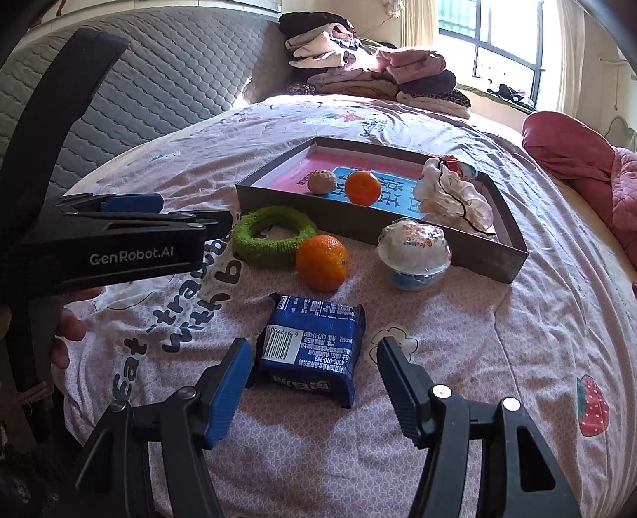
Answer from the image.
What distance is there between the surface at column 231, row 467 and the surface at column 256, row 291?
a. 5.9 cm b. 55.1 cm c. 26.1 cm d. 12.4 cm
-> d
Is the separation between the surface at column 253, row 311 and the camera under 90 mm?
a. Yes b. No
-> b
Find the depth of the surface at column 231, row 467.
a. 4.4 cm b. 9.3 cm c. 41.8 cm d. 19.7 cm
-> b
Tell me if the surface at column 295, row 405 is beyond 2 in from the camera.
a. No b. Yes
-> b
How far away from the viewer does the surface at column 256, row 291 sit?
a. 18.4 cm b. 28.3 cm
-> a
